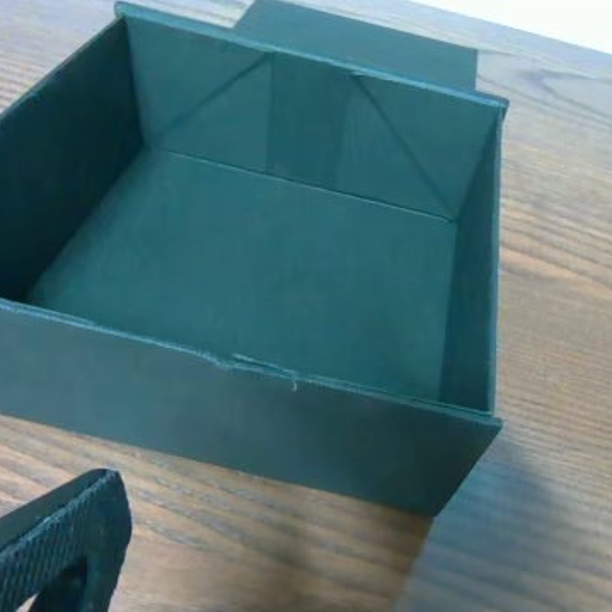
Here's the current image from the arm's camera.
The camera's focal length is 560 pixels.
(1) lateral delta fingertips to the box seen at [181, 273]
Use a full sentence.
Solution: The left/right gap between the gripper fingers and the box measures 3.8 inches left.
(2) For this image, determine the depth of the box. Use a full sentence.
Solution: The box lies at roughly 10.8 inches from the camera.
